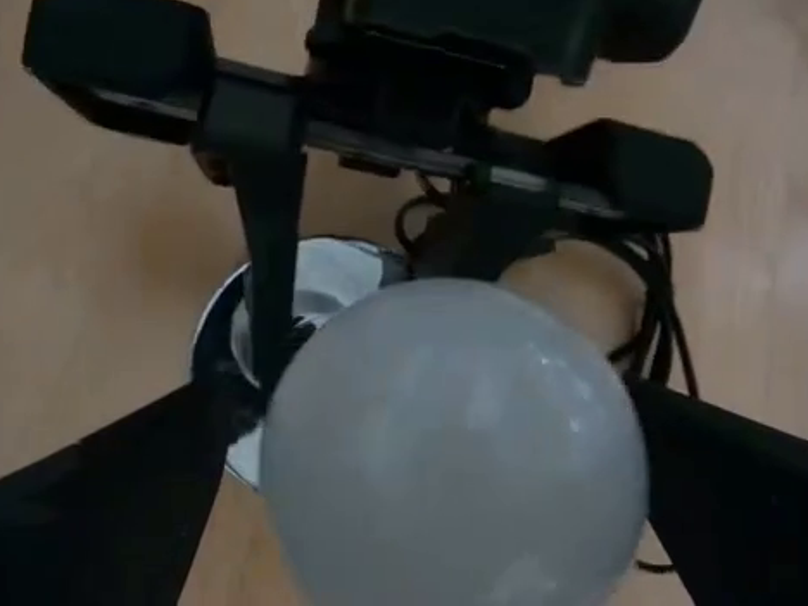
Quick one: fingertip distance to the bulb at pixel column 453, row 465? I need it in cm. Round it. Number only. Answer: 3
